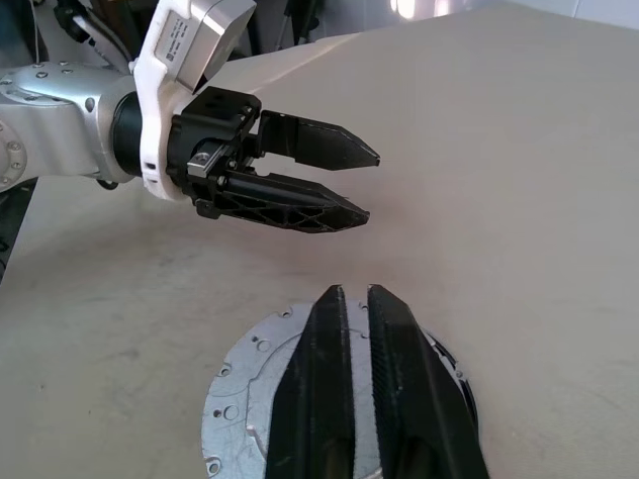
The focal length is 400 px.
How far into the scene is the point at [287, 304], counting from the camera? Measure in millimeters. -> Approximately 246 millimeters
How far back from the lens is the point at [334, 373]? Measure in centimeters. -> Approximately 6.8 centimeters
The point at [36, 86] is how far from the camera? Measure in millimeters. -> Approximately 206 millimeters
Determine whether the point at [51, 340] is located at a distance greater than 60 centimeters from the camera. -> No
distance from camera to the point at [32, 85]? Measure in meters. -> Approximately 0.207 meters
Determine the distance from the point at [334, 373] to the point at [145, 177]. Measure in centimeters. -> Approximately 16.7 centimeters
